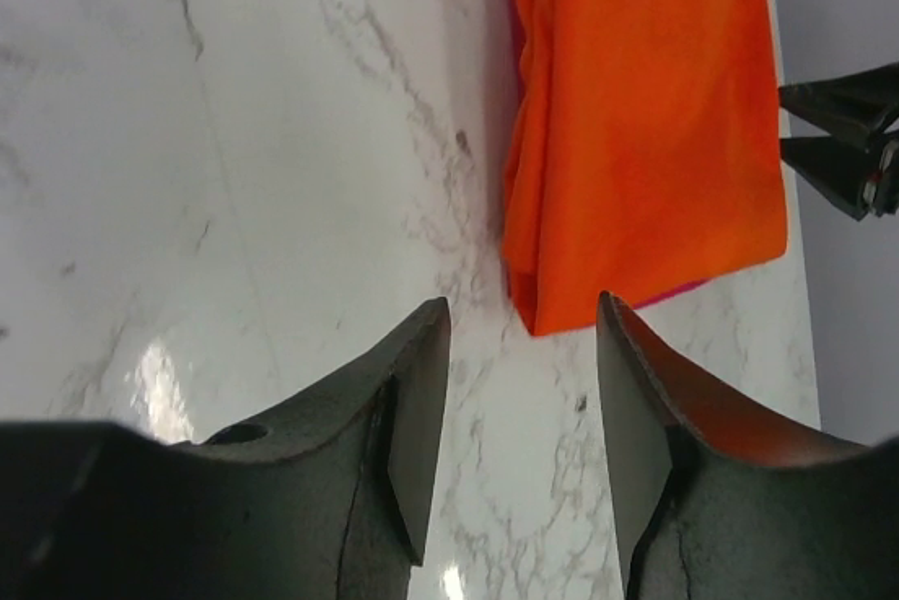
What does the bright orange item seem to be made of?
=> Soft fabric
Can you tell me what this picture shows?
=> A dark gripper with its jaws open is above a white marble-patterned surface with a folded orange cloth on it, and another dark gripper tip is at the right.
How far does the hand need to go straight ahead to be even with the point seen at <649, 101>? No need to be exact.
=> 7 inches
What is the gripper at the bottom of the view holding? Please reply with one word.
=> Nothing
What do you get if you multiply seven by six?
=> Seven times six is 42.
